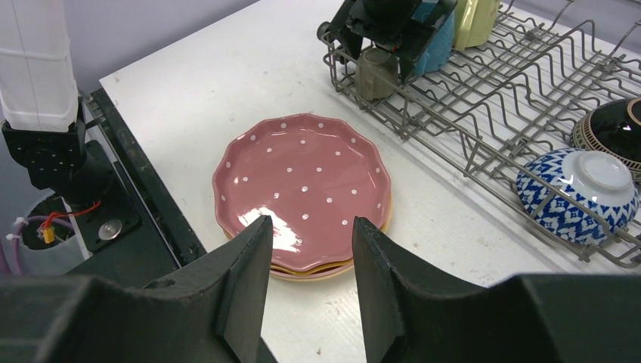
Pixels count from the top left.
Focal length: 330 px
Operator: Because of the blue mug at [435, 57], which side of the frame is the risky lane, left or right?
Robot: right
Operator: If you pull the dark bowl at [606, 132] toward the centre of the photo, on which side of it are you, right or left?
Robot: left
